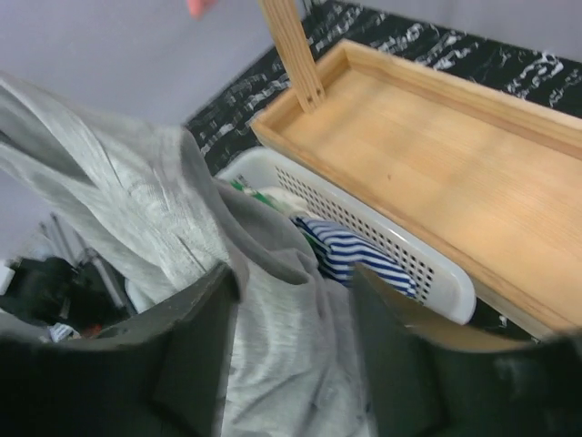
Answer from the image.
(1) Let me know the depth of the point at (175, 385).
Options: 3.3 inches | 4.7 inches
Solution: 3.3 inches
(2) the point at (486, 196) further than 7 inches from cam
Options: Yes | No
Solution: Yes
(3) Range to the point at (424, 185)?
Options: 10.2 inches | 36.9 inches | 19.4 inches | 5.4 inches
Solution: 19.4 inches
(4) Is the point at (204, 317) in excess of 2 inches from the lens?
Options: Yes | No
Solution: Yes
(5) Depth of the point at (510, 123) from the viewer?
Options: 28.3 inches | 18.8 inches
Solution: 18.8 inches
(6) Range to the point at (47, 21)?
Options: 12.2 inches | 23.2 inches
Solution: 23.2 inches
